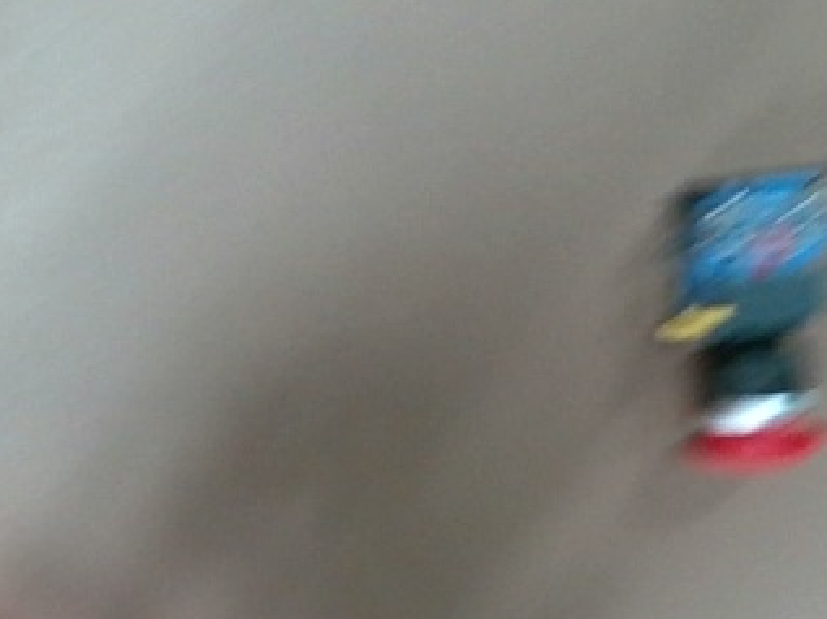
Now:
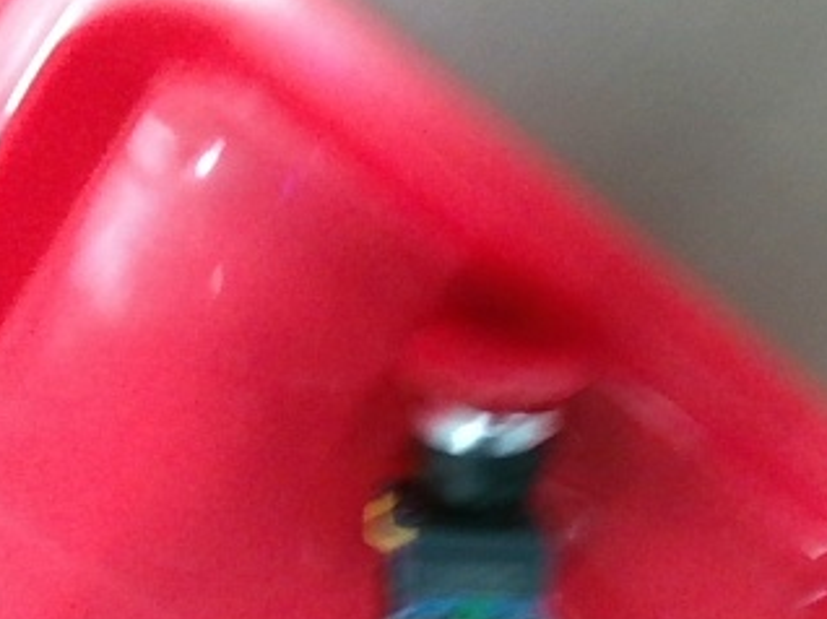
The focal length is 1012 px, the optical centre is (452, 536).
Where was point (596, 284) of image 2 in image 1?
out of view
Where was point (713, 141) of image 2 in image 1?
out of view
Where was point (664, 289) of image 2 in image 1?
out of view
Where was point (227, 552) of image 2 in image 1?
out of view
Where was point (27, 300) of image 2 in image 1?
out of view
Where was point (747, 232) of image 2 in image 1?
out of view
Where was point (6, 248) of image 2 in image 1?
out of view
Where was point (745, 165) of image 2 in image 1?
out of view
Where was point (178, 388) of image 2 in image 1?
out of view
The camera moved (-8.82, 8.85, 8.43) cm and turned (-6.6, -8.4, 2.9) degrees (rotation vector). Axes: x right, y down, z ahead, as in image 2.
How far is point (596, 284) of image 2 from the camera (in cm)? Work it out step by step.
Match in image 1: out of view, so can't triangulate
Estimated depth ≈ 19.4 cm
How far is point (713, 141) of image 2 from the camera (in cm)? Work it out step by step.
Match in image 1: out of view, so can't triangulate
Estimated depth ≈ 21.4 cm
